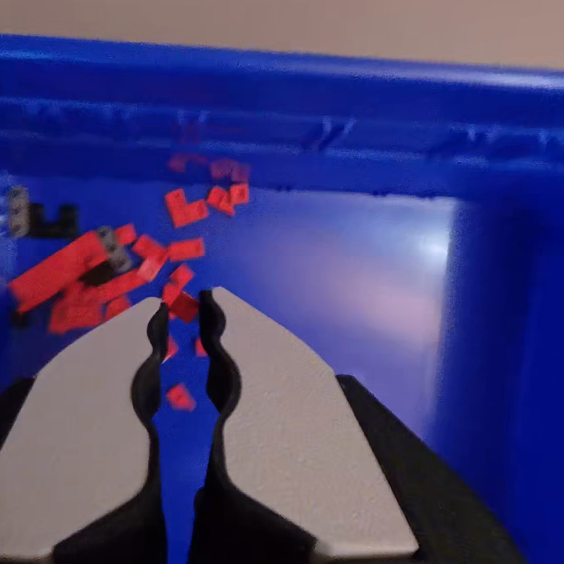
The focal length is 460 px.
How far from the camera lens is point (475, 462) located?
257 mm

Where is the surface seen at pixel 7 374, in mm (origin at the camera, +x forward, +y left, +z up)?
(199, 135, -45)

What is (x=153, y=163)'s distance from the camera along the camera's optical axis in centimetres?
19.1

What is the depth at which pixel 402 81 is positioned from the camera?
0.137 m

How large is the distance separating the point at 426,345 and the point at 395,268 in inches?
1.67

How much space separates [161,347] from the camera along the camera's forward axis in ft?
0.368

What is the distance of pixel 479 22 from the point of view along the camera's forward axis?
25.7cm

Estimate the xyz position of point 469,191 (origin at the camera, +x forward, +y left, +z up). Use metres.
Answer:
(0.235, -0.080, 0.038)

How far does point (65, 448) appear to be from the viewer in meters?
0.070

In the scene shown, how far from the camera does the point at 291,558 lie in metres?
0.062

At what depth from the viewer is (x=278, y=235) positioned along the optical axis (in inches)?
9.12

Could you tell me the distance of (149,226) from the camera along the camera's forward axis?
217mm

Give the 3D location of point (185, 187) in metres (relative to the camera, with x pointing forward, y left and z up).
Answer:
(0.220, 0.049, 0.044)
